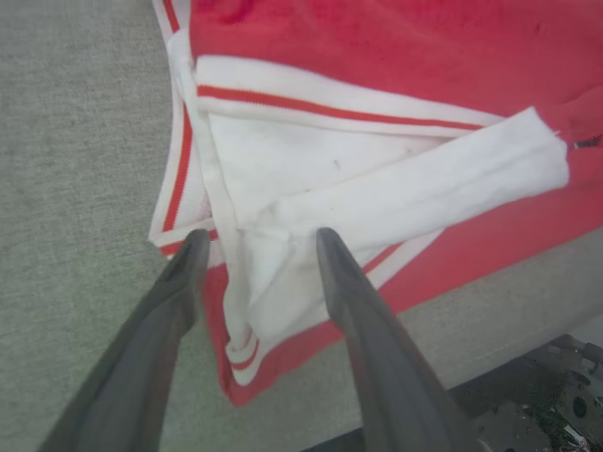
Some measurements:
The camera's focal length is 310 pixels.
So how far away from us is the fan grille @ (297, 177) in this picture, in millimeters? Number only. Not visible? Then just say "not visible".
not visible
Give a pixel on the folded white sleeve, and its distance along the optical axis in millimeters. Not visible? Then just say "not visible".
(376, 195), 126 mm
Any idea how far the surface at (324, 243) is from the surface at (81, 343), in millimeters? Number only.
94
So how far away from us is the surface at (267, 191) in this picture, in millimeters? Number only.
119
